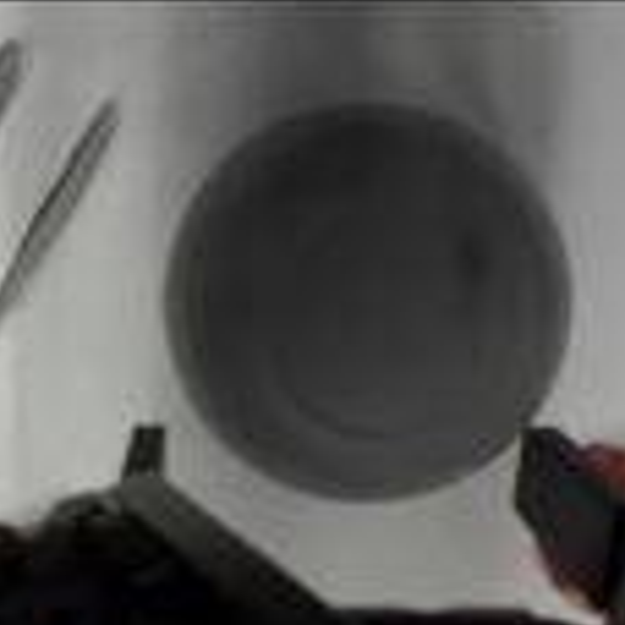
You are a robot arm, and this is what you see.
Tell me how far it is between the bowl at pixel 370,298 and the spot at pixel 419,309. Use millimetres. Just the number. 18
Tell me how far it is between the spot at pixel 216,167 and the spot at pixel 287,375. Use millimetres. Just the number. 102
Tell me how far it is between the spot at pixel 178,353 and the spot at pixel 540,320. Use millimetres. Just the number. 136
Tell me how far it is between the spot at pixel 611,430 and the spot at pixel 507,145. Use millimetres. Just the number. 135
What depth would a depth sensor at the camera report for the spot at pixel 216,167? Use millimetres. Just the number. 290
